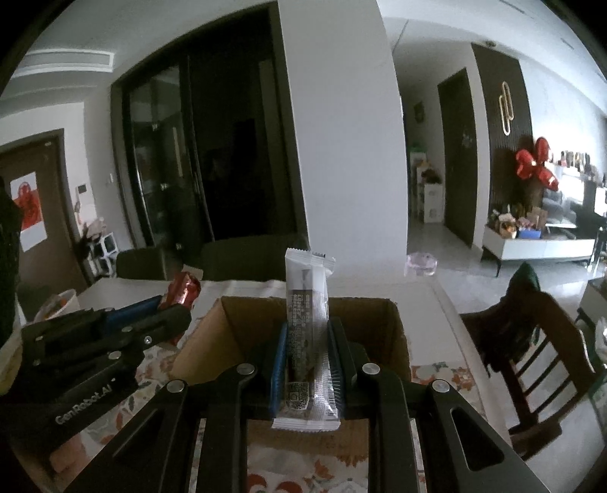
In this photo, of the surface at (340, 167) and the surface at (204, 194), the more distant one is the surface at (204, 194).
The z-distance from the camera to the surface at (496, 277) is 65 inches.
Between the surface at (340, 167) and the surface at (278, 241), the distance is 29 inches.
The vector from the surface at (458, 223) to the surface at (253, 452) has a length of 123 inches.
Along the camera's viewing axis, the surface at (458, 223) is 99 inches out.
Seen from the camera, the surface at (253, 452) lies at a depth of 9 inches.
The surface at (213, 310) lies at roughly 11 inches from the camera.
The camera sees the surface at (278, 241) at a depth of 26 inches.
